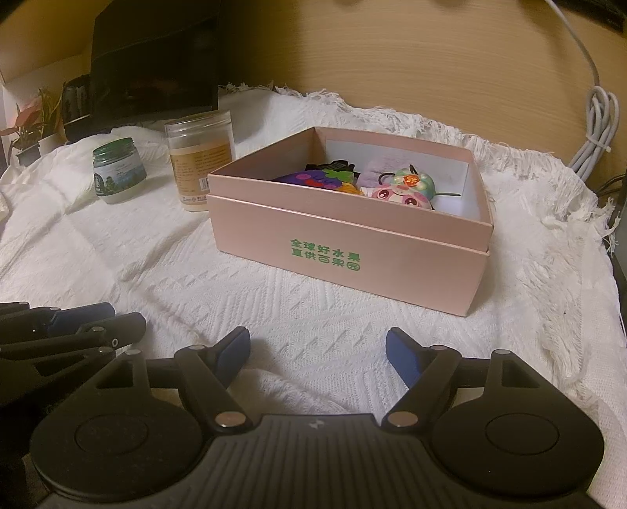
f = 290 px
Looking through the camera, point x=197, y=316 is about 182 millimeters away.
The z-distance from the camera to point x=215, y=155 is 273 millimeters.
Point x=307, y=173 lies at roughly 296 millimeters from the camera.
The camera sees point x=284, y=392 at a depth of 138 millimeters.
Of point x=403, y=342 and point x=268, y=21, the one in front from the camera's view is point x=403, y=342.
Between point x=284, y=392 and point x=268, y=21, the distance is 519 millimeters.
In this image, the depth of point x=357, y=458 is roughly 46 millimeters.
Going straight from point x=197, y=316 to point x=307, y=173 covers 185 millimeters.
